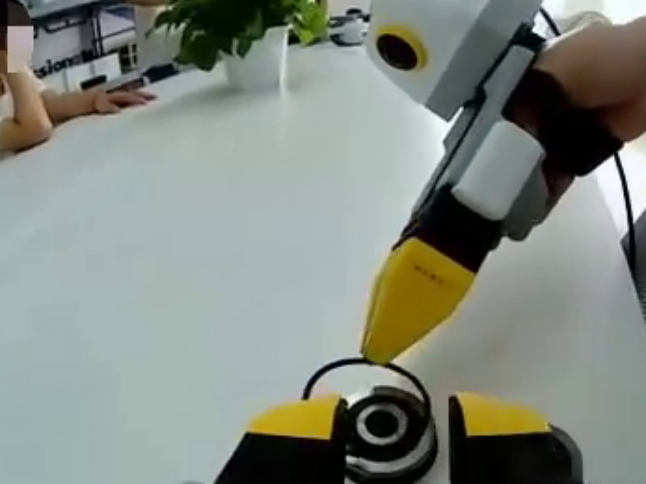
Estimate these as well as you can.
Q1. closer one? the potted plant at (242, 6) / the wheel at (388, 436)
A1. The wheel.

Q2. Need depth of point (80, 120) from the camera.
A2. Approximately 87.4 centimetres.

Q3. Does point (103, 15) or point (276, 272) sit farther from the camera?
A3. Point (103, 15).

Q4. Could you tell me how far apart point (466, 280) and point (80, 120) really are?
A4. Approximately 108.0 centimetres.

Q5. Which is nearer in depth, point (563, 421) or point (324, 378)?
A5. Point (563, 421).

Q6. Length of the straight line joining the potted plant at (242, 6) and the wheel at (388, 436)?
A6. Approximately 75.5 centimetres.

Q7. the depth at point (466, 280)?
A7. Approximately 12.7 centimetres.

